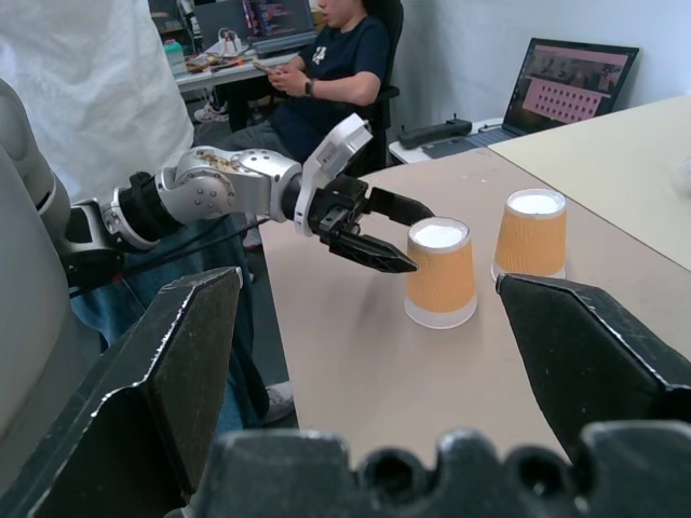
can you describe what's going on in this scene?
a white and silver robot arm with a black gripper is reaching over a light-coloured table toward one of the orange cups. behind it, someone in a dark t-shirt sits in a black chair, and another person in a white top and jeans stands on the left. there are open laptops in the background.
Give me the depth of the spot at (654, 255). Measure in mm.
425
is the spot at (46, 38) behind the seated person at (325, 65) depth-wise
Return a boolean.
false
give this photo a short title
robot arm reaching for a cup
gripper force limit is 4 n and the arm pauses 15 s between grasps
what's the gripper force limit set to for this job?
4 n
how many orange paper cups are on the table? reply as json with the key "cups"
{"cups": 2}
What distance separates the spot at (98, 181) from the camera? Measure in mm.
659
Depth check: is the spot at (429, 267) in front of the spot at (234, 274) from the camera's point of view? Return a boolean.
false
